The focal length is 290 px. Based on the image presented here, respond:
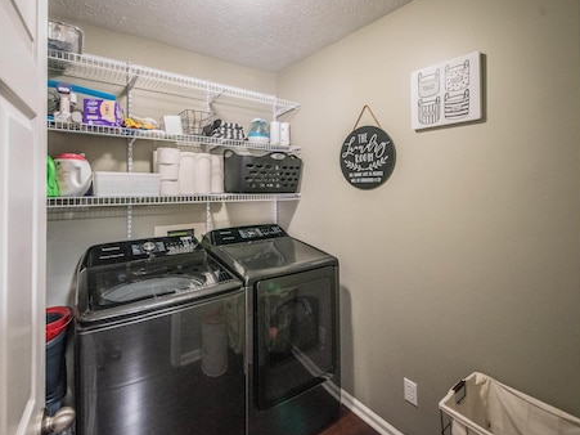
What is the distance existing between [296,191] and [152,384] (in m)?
1.50

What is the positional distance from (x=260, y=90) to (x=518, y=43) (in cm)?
164

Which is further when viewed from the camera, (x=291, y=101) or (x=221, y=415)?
(x=291, y=101)

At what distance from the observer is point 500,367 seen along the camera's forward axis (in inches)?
55.3

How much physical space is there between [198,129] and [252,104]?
622mm

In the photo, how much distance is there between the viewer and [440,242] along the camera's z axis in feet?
5.05

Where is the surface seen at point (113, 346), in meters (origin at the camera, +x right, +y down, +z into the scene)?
(-0.68, 0.49, 1.06)

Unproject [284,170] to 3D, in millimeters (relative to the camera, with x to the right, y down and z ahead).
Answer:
(-57, -349, 2049)

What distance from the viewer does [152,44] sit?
5.61 ft

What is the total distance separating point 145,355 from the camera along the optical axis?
1.13m

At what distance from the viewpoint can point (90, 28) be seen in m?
1.49

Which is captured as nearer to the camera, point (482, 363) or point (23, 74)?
point (23, 74)

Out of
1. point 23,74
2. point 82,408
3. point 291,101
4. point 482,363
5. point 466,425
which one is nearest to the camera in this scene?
point 23,74

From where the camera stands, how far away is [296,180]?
215cm

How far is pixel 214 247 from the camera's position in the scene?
178 cm

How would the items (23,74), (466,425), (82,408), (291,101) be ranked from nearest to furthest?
1. (23,74)
2. (82,408)
3. (466,425)
4. (291,101)

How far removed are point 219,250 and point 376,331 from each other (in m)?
1.06

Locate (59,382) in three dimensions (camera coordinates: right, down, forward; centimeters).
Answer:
(-102, 72, 120)

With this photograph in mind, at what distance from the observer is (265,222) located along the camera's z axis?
239cm

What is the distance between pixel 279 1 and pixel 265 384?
1.98 meters

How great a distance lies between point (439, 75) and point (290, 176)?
106cm

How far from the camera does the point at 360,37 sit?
175cm

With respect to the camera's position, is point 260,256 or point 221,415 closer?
point 221,415
